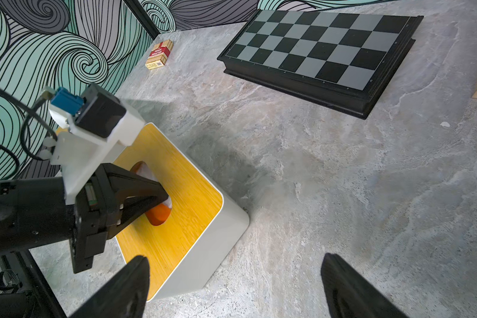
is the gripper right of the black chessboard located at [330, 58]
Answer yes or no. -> No
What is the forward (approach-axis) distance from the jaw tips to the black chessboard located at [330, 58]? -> 27.6 centimeters
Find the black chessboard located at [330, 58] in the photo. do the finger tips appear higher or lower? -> Lower
